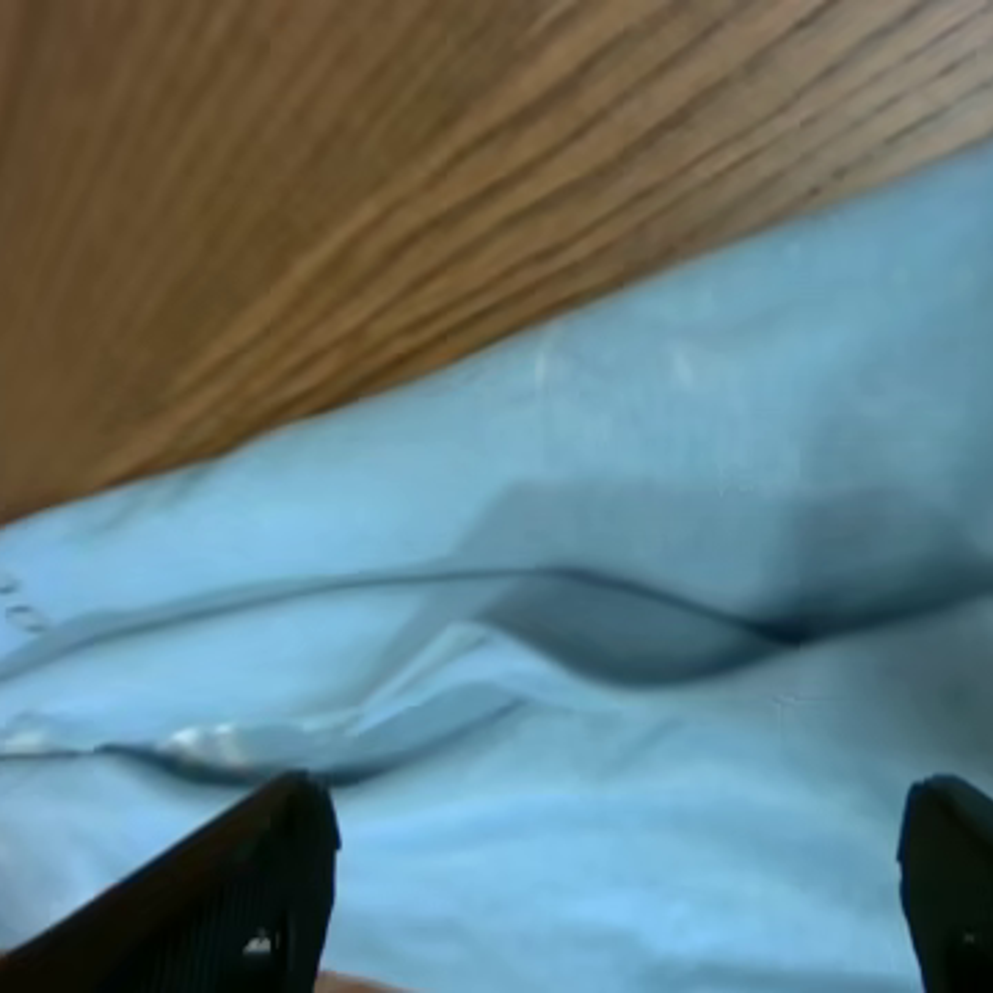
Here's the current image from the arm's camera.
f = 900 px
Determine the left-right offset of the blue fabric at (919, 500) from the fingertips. 5.7 cm right.
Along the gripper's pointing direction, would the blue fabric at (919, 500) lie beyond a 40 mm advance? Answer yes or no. Yes.
